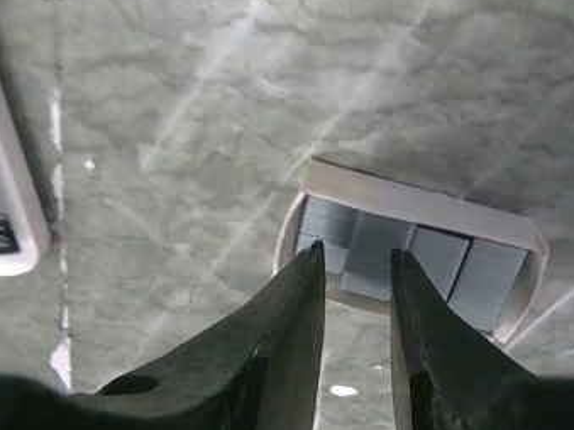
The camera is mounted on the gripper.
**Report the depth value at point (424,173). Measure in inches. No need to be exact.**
Roughly 6 inches.

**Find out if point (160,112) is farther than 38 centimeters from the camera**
No

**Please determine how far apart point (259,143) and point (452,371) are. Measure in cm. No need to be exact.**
9 centimeters

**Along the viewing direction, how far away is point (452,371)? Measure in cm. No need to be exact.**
Roughly 8 centimeters from the viewpoint.

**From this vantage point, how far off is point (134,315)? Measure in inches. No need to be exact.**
Roughly 8 inches from the viewpoint.

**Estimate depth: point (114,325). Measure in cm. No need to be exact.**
20 centimeters.

